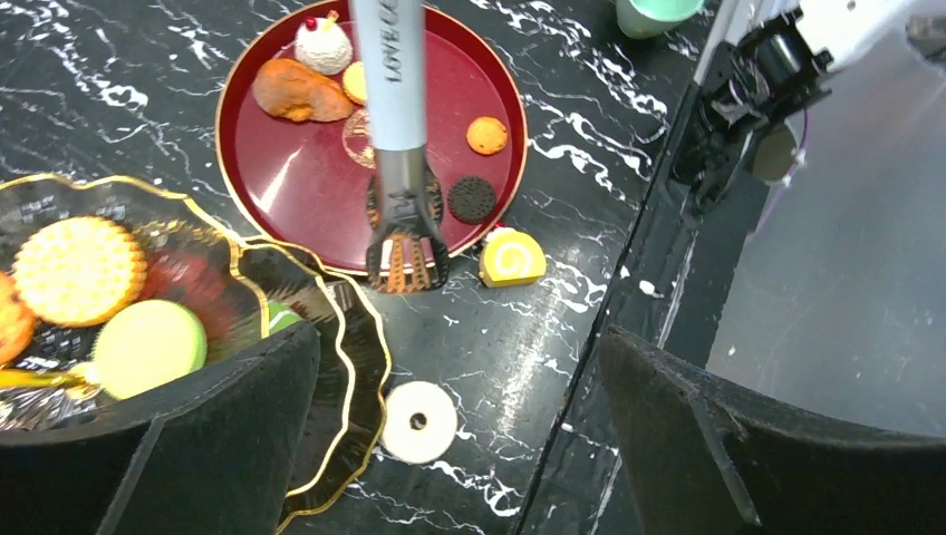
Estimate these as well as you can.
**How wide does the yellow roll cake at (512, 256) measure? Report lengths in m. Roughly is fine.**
0.06 m

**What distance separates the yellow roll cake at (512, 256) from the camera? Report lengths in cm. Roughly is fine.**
46 cm

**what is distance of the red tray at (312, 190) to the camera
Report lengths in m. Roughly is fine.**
0.48 m

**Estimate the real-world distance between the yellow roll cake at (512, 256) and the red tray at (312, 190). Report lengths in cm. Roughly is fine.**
21 cm

